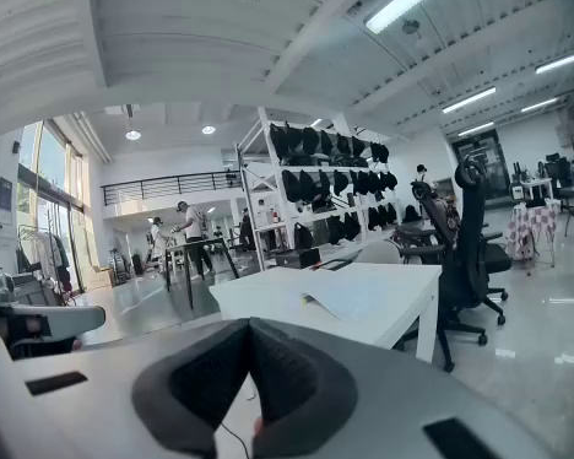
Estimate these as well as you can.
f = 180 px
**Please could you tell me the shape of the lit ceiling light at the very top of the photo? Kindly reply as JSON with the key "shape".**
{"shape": "long rectangle"}

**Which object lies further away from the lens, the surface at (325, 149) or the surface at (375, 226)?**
The farther one is the surface at (375, 226).

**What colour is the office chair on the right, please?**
The office chair is black.

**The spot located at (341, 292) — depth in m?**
It's 0.55m away.

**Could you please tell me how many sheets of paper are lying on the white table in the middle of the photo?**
There appears to be one sheet of paper on the white table.

